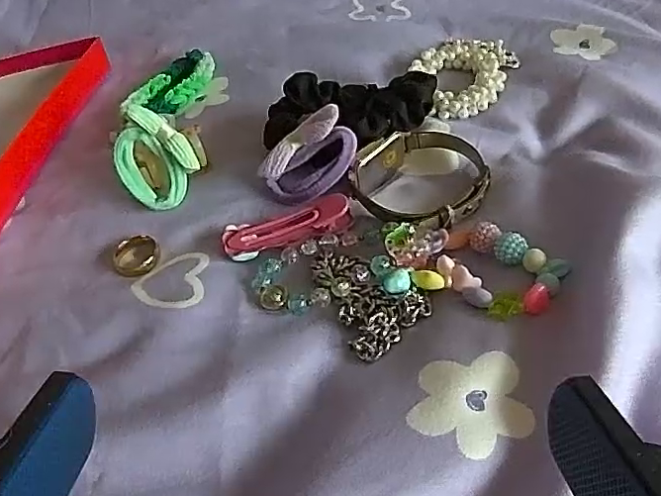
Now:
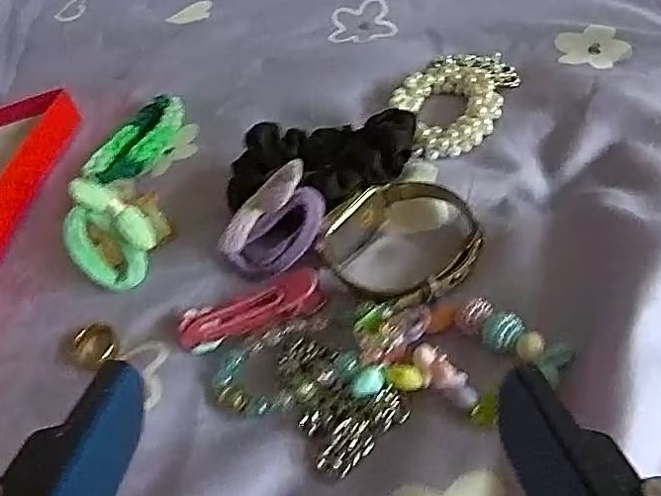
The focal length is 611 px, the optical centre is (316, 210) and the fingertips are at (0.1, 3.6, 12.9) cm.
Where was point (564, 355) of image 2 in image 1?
[563, 268]
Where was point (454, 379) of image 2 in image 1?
[472, 282]
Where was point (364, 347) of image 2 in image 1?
[393, 255]
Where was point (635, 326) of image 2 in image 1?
[621, 250]
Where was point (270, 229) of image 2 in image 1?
[308, 159]
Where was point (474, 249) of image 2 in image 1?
[483, 188]
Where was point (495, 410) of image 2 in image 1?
[507, 307]
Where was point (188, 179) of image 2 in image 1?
[221, 121]
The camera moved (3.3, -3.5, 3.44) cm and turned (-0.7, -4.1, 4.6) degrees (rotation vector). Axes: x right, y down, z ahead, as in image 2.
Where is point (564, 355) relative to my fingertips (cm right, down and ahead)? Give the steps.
Same point in image 1: (563, 268)
Lens distortion: too large to triangulate
Depth by eye ≈ 17.9 cm
Right of the camera ≈ 7.9 cm
Down from the camera ≈ 4.6 cm
Offset = (right, down, depth) - fingertips = (7.9, 4.6, 17.9) - (0.1, 3.6, 12.9) = (7.8, 1.0, 5.0) cm
Between the fingers? no
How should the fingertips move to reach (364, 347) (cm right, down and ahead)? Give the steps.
Same point in image 1: (393, 255)
Lens distortion: small
With the camera's turn undone = (393, 255) rotated by (0.7, 4.1, -4.6) degrees = (441, 240)
Shift in y = 240 - 347 = -107 px
Pixels from centre = 240 - 210 = 30 px
Depth = (focal length * move down - pixels from centre * move ahead) / shift = (611 * (-3.5) - 30 * 3.44) / (-107) = (-2138.5 - 103.2) / (-107) = -2241.7 / (-107) = 21.0 cm
Right of the camera = (x - centre x) * depth / focal length = (364 - 316) * 21.0 / 611 = 1.6 cm
Down from the camera = (y - centre y) * depth / focal length = (347 - 210) * 21.0 / 611 = 4.7 cm
Offset = (right, down, depth) - fingertips = (1.6, 4.7, 21.0) - (0.1, 3.6, 12.9) = (1.5, 1.1, 8.1) cm
Between the fingers? no
